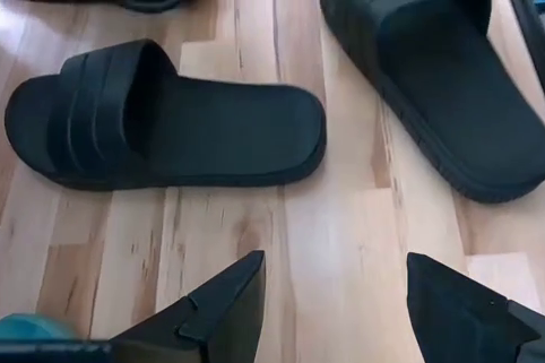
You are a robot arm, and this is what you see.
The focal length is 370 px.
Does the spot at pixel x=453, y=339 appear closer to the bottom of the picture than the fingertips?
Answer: Yes.
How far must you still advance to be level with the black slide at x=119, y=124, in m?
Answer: 0.153 m.
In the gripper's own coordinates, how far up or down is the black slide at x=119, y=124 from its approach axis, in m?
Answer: Up 0.024 m.
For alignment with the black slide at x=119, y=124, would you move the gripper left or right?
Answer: Left.
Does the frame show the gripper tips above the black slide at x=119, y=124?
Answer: No.
